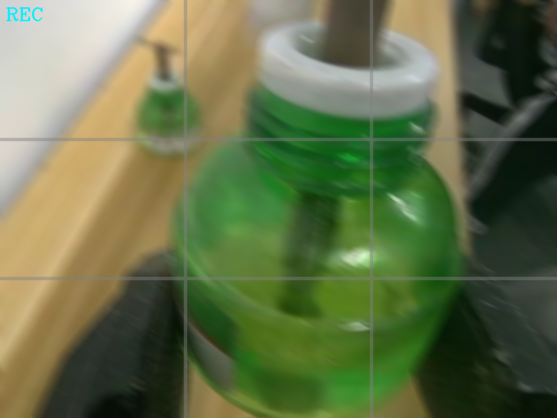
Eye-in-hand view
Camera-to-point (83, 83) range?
35.6 centimetres

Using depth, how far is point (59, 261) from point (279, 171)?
23.7 centimetres

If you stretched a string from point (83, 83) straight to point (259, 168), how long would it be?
33.9 centimetres

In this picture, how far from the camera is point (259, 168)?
6.4 centimetres

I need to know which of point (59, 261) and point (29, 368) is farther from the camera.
point (59, 261)

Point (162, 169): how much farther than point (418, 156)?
24.9 centimetres

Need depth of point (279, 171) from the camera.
6.2 centimetres

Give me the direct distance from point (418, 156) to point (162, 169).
26.8 centimetres

